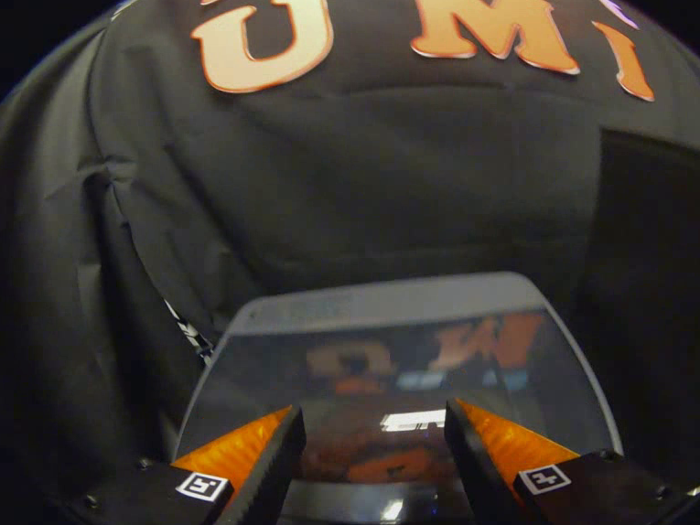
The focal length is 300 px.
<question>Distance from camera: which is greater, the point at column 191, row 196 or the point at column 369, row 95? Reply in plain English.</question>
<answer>The point at column 191, row 196, it's more distant.</answer>
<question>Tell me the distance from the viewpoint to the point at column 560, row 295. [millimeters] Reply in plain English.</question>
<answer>Around 661 mm.</answer>
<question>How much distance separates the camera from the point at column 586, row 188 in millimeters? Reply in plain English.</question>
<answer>It's 512 mm away.</answer>
